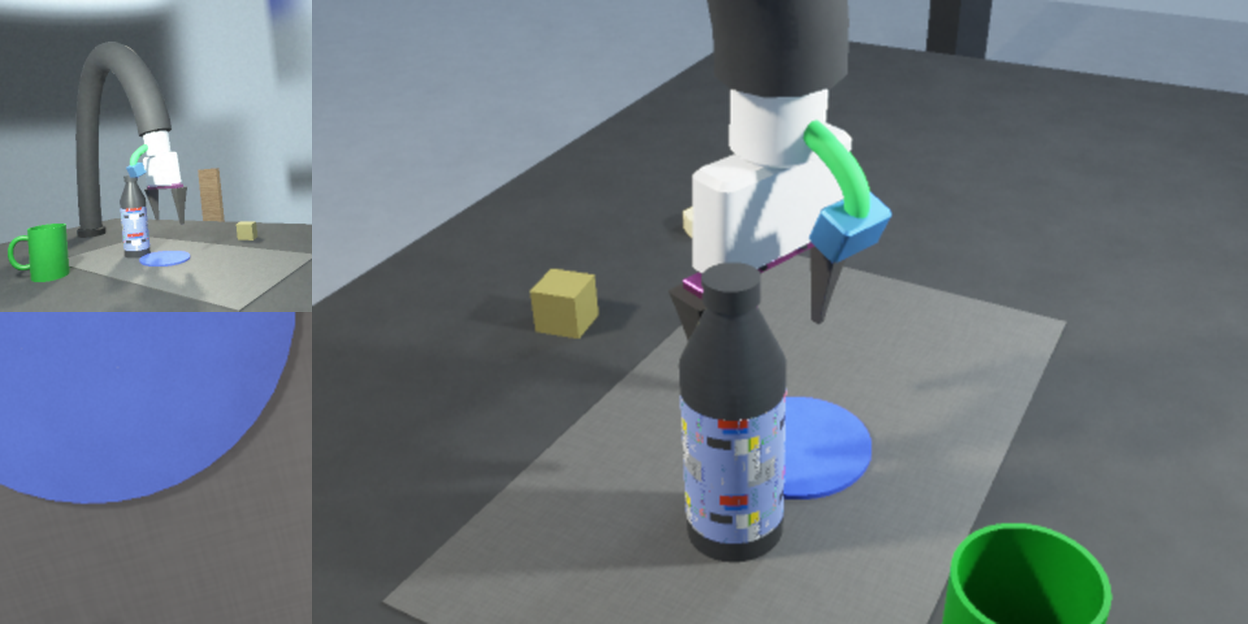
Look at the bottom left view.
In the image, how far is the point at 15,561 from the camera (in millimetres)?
195

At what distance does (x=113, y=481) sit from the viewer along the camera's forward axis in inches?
7.15

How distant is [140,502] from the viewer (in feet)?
0.621

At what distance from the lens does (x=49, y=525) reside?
7.51 inches

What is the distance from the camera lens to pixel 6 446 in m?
0.176

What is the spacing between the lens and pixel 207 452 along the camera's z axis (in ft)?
0.589

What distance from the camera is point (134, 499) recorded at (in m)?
0.189

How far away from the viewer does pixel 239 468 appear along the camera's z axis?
0.612 ft
